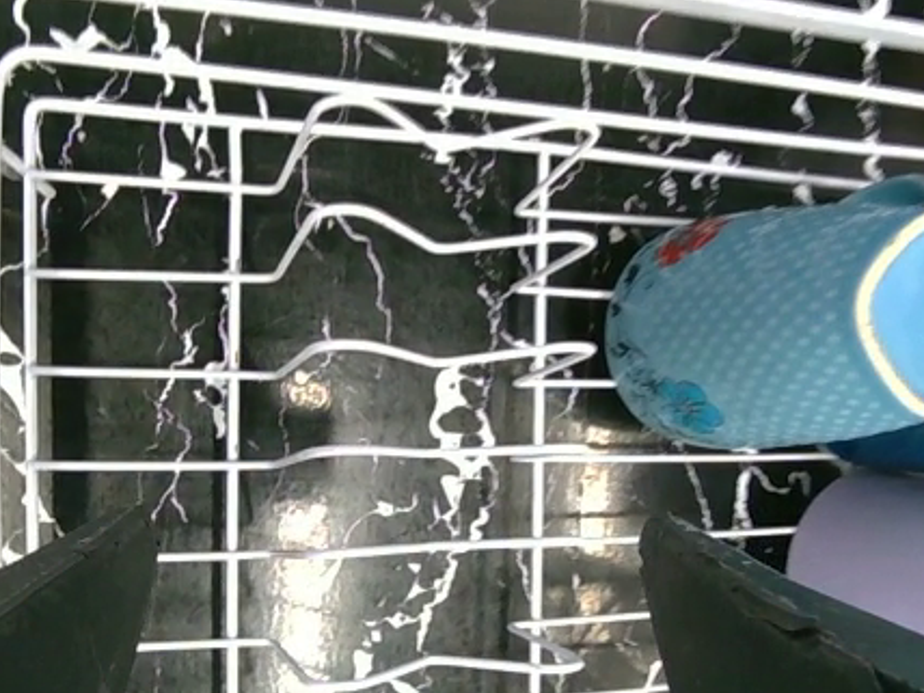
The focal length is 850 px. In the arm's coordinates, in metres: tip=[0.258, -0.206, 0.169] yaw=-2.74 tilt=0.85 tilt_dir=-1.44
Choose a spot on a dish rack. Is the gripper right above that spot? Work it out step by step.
Dish rack: pixel (251, 124)
Spot straight below the gripper: (279, 450)
Offset right in the image ~ -0.011 m
Offset up in the image ~ 0.113 m
Image right, in the arm's axes = (cos(yaw), sin(yaw)) = (cos(-2.74), sin(-2.74)) = (-0.920, -0.391)
Image up, in the arm's axes = (-sin(yaw), cos(yaw)) = (0.391, -0.920)
Move = offset right * image right + offset up * image up = -0.011 * (-0.920, -0.391) + 0.113 * (0.391, -0.920) = (0.054, -0.100) m
Goal = tip + move = (0.258, -0.206) + (0.054, -0.100) = (0.312, -0.306) m
Length of the move = sqrt(0.054**2 + (-0.100)**2) = 0.114 m
Lined up (within 0.02 m)? 0.114 >= 0.02, so no
